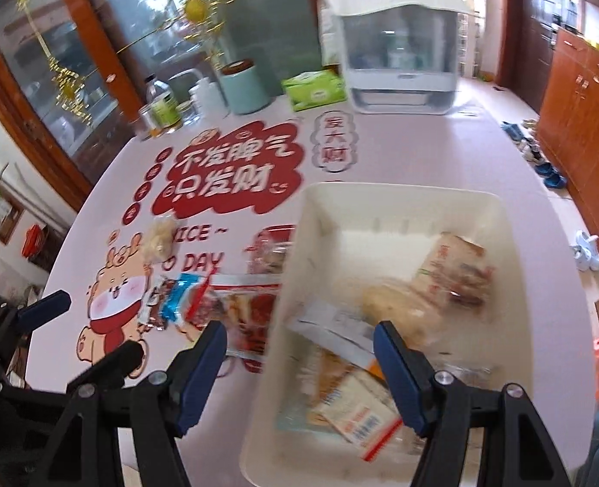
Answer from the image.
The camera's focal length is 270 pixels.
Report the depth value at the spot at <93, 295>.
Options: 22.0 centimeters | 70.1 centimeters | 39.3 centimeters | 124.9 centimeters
39.3 centimeters
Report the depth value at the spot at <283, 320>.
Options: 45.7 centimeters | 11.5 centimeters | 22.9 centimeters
22.9 centimeters
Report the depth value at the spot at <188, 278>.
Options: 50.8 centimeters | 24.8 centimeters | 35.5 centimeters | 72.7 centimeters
35.5 centimeters
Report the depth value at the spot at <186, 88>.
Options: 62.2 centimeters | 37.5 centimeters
62.2 centimeters
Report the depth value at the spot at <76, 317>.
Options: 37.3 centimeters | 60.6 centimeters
37.3 centimeters
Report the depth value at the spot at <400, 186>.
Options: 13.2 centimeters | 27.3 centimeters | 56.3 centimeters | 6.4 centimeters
27.3 centimeters
